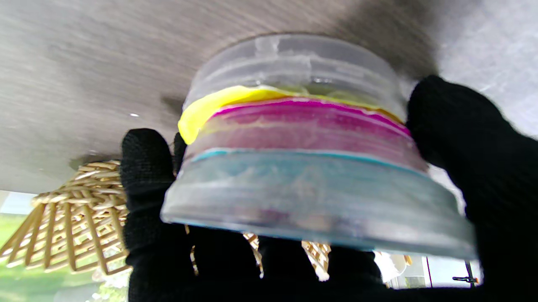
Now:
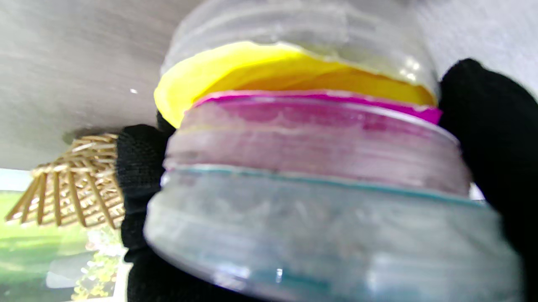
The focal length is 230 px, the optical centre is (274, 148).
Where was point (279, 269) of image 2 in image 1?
moved
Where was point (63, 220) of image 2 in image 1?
[52, 261]
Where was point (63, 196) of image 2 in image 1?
[57, 231]
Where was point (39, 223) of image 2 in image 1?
[27, 263]
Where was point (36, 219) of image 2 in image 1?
[24, 258]
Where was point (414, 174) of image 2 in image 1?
moved
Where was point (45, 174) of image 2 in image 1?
[43, 205]
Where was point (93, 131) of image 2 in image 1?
[98, 158]
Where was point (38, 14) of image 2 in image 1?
[18, 25]
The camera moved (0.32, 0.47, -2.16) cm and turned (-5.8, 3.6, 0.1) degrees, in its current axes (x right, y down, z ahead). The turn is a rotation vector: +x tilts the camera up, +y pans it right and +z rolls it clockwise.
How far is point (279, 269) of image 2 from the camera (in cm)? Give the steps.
Same point in image 1: it moved, so can't triangulate
Estimated depth ~ 4.2 cm
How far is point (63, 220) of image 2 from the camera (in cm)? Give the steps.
Same point in image 1: (52, 261)
Lens distortion: small
With the camera's turn undone = (52, 261) rotated by (5.8, -3.6, -0.1) degrees = (34, 240)
Disparity in x = 34 - 63 = -29 px
Pixels from centre = 34 - 274 = -240 px
Depth = (focal length * move right - pixels from centre * move ahead) / disparity = (230 * 0.32 - (-240) * (-2.16)) / (-29) = (73.6 - 518.4) / (-29) = -444.8 / (-29) = 15.3 cm
